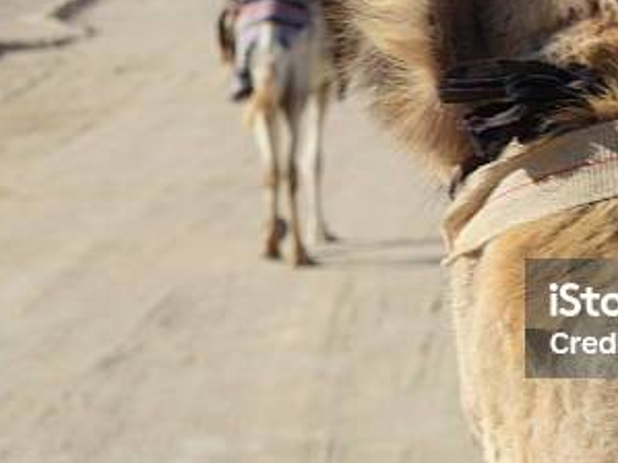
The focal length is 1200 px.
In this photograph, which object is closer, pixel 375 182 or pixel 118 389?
pixel 118 389

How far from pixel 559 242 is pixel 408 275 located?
21.9ft

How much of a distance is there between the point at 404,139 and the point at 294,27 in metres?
6.88

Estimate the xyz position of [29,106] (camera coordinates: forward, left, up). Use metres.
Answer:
(15.55, 3.53, 1.59)

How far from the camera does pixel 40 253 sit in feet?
30.7

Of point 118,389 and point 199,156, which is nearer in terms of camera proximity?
point 118,389

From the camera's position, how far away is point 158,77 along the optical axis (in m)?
17.4

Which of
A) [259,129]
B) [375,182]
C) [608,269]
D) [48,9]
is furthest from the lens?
[48,9]

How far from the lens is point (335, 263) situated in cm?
889

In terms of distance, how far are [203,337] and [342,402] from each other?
1.39 metres

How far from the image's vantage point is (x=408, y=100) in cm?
221

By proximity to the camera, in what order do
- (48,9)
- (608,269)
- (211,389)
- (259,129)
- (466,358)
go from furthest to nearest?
1. (48,9)
2. (259,129)
3. (211,389)
4. (466,358)
5. (608,269)

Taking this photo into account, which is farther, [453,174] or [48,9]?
[48,9]

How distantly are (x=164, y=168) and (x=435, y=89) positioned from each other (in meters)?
9.91

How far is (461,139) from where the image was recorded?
2240mm

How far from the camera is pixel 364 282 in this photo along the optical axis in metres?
8.37

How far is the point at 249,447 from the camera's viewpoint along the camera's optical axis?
6022 mm

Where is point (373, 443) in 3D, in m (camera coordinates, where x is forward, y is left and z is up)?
(5.95, -0.32, -1.04)

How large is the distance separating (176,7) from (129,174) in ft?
48.8

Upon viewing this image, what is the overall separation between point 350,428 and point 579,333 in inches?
180

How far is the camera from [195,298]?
323 inches

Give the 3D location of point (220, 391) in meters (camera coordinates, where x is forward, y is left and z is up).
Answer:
(6.70, 0.48, -0.88)

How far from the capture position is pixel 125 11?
25615 millimetres
